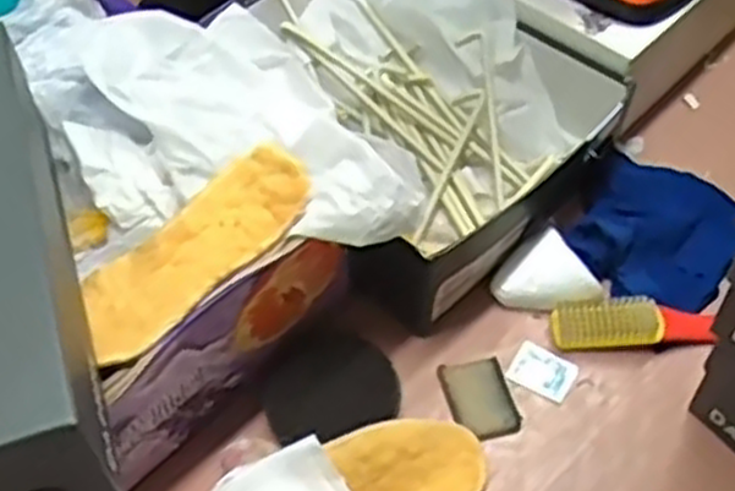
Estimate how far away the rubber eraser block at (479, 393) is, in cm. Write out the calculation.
Edge pixels: (465, 362), (495, 438)
Real size ~ 5.8 cm
Size in pixels = sqrt((495 - 465)**2 + (438 - 362)**2) = 82 px
Focal length ~ 950 px
Distance = focal length * real size / size in pixels = 950 * 5.8 / 82 = 67.2 cm
